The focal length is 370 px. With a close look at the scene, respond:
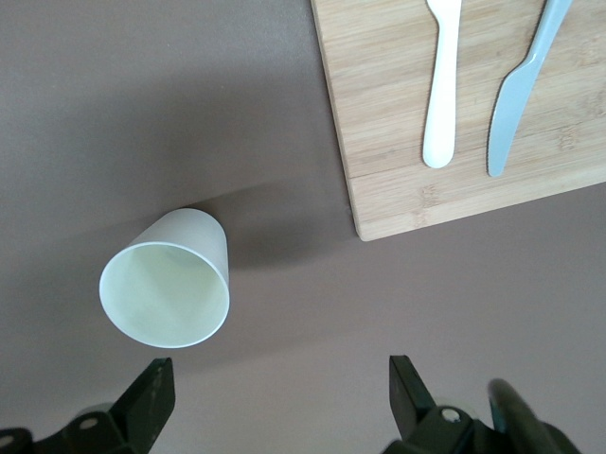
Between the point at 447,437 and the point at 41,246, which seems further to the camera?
the point at 41,246

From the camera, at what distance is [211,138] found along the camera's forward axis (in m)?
0.263

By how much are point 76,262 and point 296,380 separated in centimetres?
22.6

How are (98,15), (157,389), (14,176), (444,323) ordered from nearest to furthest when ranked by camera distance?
(157,389) < (98,15) < (14,176) < (444,323)

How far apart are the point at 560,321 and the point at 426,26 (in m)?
0.314

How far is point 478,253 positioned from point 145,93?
29.6 cm

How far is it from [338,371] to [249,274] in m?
0.140

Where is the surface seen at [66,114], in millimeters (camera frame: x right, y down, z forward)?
(-162, -78, 247)

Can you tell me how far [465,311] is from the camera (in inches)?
13.70

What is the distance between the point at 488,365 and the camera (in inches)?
14.92

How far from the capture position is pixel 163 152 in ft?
0.865

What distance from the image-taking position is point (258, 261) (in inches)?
12.05

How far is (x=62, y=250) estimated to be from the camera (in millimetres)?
285

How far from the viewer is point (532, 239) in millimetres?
323

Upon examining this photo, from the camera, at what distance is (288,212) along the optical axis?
0.291m

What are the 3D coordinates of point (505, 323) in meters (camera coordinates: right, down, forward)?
(0.197, 0.093, 0.358)

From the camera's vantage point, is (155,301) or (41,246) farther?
(41,246)

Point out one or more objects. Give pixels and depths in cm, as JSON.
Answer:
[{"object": "wooden cutting board", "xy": [388, 94], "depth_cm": 24.7}]
